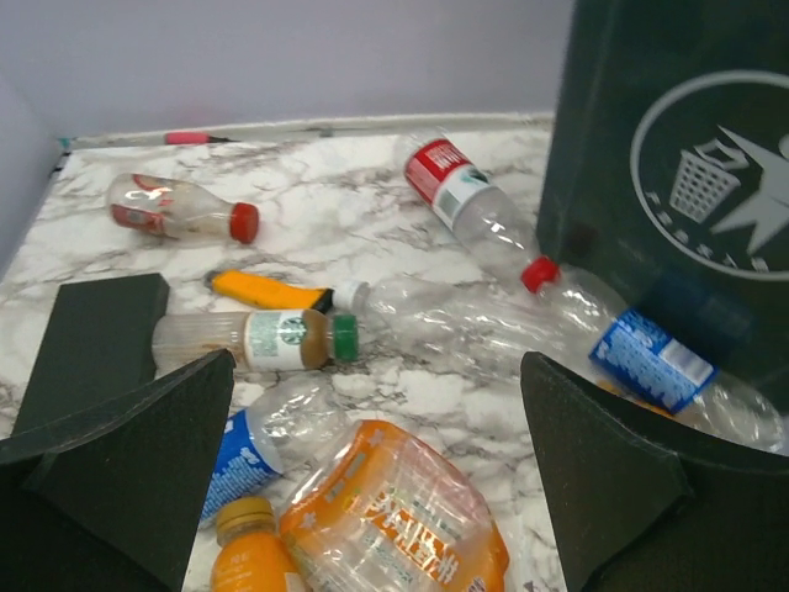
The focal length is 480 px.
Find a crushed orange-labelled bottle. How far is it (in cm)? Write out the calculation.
Pixel: (387, 506)
Edge pixels: (290, 505), (487, 506)
Size in the image = sqrt((487 - 290)^2 + (506 - 505)^2) = 197 px
Physical size: about 13.1 cm
Distance = focal length * physical size / size in the image = 480 * 13.1 / 197 = 31.9 cm
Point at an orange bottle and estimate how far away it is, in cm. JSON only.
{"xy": [253, 561], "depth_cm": 30.4}
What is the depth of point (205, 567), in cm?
35.3
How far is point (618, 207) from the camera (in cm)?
35.6
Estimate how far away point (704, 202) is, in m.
0.295
